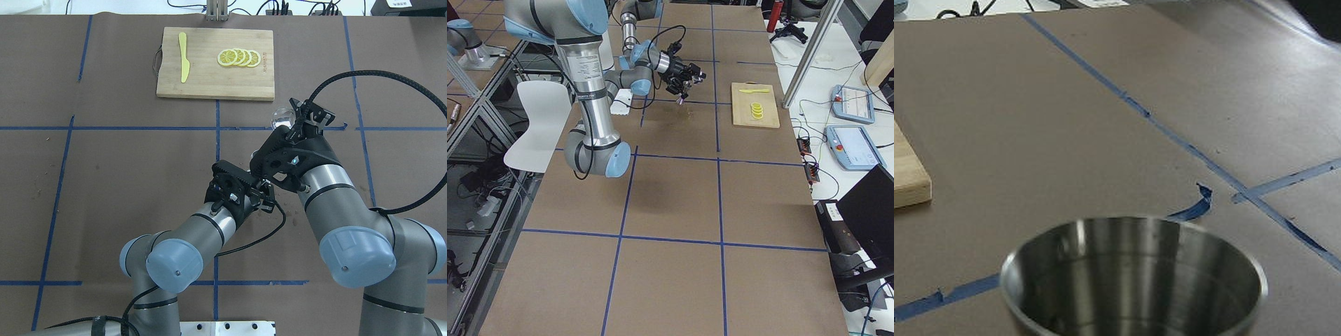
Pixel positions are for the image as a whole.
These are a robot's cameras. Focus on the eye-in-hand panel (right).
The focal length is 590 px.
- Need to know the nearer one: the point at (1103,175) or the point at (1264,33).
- The point at (1103,175)
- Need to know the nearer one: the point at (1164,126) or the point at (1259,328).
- The point at (1259,328)
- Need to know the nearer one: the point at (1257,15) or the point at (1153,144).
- The point at (1153,144)
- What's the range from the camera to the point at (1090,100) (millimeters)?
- ~579 millimetres
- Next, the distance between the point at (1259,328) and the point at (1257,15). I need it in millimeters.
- ~646 millimetres
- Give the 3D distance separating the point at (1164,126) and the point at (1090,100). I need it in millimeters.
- ~78 millimetres
